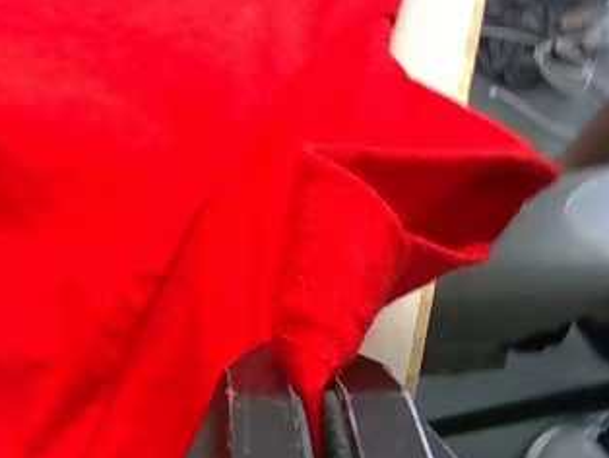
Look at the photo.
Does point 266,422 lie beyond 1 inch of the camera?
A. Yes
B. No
A

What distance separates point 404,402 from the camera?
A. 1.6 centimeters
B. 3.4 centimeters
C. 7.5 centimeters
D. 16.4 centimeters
C

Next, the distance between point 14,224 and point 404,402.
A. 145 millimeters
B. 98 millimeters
B

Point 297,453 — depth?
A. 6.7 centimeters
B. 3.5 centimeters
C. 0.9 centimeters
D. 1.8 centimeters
A

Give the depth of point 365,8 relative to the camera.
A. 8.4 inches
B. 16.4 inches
A

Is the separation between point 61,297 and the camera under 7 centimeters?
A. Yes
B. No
B

